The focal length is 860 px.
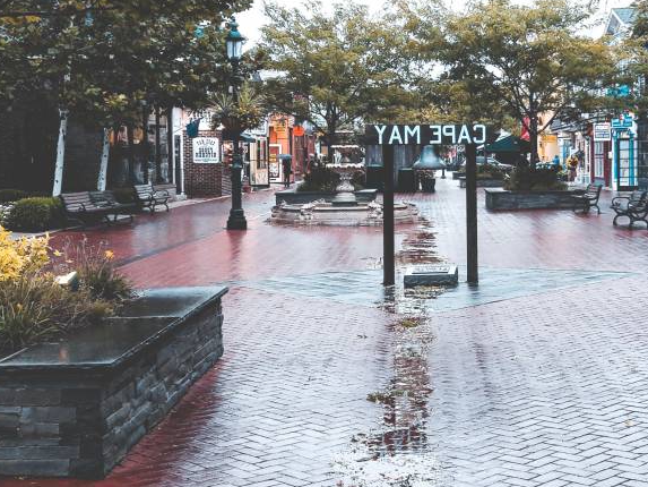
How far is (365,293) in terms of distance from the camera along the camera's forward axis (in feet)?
39.0

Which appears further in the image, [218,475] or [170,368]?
[170,368]

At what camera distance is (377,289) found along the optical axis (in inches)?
482

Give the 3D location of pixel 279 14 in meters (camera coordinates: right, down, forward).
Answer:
(-2.00, -10.64, 40.19)

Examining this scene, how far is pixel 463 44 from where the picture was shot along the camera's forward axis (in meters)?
30.5

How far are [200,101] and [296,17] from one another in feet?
43.2

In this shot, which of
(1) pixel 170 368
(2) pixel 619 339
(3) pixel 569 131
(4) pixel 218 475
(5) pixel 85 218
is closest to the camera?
(4) pixel 218 475

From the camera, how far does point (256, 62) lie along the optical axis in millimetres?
19628

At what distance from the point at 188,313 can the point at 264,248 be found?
36.8ft

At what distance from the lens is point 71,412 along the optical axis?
5.38m

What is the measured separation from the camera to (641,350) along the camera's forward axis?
806 cm

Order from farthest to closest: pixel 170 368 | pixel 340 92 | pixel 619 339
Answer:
pixel 340 92 > pixel 619 339 > pixel 170 368

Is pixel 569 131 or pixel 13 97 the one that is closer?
pixel 13 97

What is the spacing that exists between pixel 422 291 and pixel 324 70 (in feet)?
87.2

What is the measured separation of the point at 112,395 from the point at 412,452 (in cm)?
186

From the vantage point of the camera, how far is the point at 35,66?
86.3ft

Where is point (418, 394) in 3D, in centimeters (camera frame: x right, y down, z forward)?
(76, 119, 688)

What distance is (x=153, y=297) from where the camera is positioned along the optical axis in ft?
26.0

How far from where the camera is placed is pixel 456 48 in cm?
3064

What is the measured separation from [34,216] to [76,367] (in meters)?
19.1

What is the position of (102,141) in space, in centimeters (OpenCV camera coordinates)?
(-771, -368, 3195)

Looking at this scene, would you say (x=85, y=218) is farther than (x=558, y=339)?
Yes

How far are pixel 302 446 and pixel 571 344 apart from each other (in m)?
3.69
